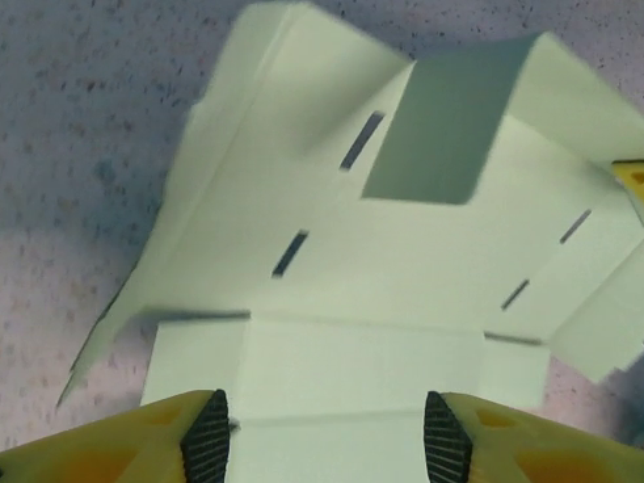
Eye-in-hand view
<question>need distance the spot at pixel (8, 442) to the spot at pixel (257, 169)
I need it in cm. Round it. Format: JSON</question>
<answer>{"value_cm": 13}</answer>
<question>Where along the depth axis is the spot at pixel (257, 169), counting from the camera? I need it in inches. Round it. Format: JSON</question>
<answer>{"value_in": 5}</answer>
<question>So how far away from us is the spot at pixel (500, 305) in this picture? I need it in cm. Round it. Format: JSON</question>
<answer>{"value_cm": 25}</answer>
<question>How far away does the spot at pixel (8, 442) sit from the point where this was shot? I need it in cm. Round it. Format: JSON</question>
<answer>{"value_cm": 17}</answer>
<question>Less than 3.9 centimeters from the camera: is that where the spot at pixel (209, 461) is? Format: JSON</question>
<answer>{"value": false}</answer>
